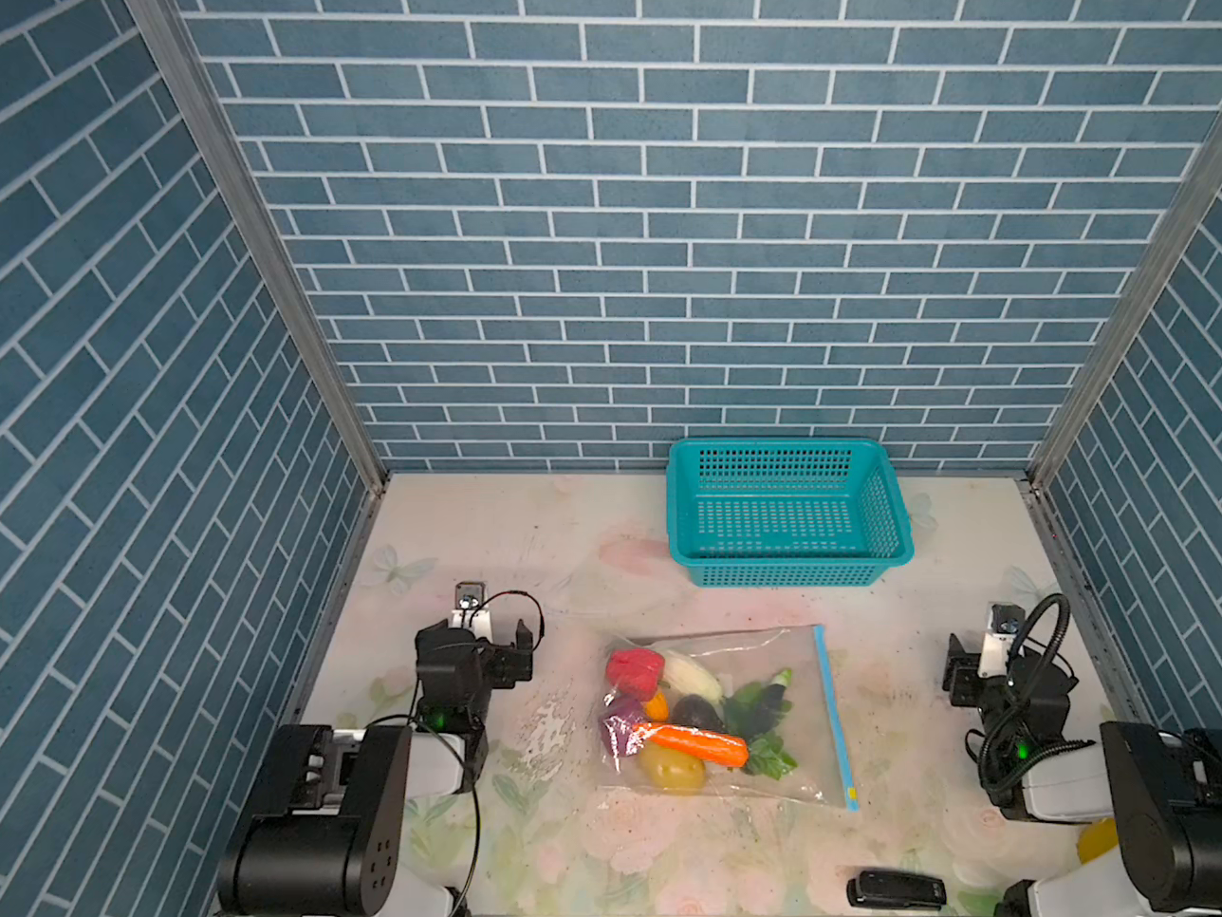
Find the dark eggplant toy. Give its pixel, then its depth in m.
(760, 716), 0.941 m
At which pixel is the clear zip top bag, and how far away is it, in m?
(684, 713), 0.891 m
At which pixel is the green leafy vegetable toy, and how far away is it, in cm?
(767, 757), 85.4 cm
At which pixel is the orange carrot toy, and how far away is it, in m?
(717, 751), 0.841 m
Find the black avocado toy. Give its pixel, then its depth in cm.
(691, 709), 89.5 cm
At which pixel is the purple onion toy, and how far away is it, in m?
(626, 712), 0.835 m
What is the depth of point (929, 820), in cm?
86.4
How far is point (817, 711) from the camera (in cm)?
95.1
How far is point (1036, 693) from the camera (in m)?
0.708
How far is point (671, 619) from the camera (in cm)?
104.4
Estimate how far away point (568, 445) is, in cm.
122.3
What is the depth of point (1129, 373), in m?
1.043
